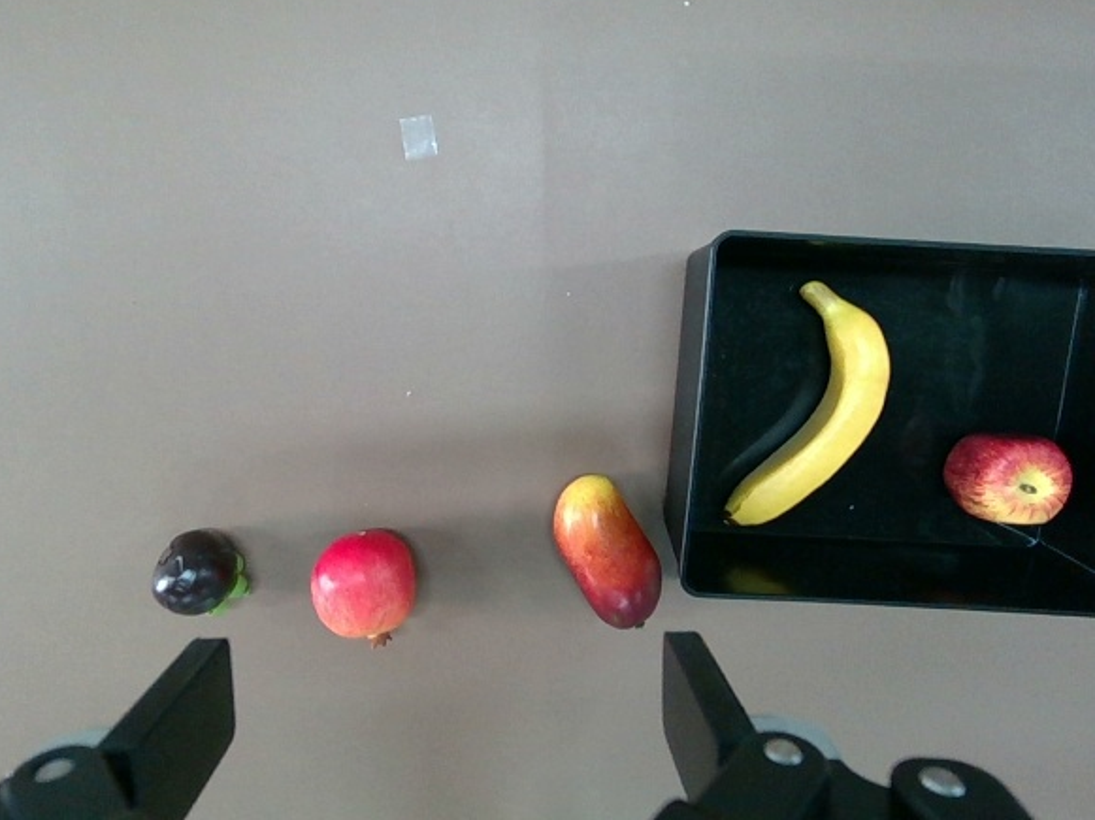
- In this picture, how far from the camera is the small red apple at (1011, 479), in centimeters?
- That's 50.7 cm.
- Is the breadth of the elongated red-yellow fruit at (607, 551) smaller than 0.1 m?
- yes
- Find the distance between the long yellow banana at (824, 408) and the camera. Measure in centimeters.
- 54.6 cm, roughly.
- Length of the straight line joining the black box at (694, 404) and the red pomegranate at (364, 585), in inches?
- Best guess: 10.4 in.
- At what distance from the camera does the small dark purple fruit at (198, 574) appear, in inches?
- Close to 21.2 in.
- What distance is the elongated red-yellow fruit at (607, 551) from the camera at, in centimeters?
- Depth: 52.9 cm.
